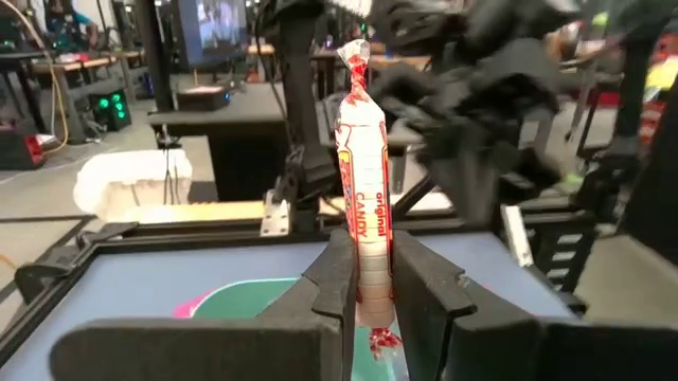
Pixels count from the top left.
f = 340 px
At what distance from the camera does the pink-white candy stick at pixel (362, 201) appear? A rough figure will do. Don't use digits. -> Ninety-eight millimetres
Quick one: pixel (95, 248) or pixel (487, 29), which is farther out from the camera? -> Pixel (95, 248)
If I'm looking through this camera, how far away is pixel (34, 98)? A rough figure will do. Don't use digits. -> Three thousand four hundred eighty-five millimetres
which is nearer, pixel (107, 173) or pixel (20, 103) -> Pixel (107, 173)
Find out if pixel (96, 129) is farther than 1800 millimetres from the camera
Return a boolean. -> True
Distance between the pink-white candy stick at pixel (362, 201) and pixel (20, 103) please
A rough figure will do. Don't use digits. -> Four thousand seven hundred nineteen millimetres
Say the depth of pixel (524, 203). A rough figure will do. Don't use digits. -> Seven hundred thirty-seven millimetres
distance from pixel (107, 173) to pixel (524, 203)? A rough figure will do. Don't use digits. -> One thousand six hundred ninety-eight millimetres
